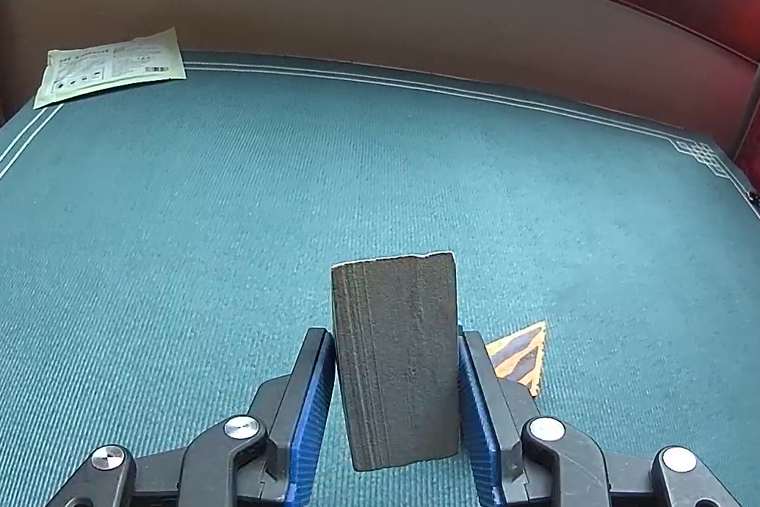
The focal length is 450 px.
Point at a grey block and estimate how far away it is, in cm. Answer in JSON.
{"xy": [391, 308], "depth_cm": 10.3}
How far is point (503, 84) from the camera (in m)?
0.484
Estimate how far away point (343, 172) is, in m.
0.296
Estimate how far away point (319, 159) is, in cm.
30.3
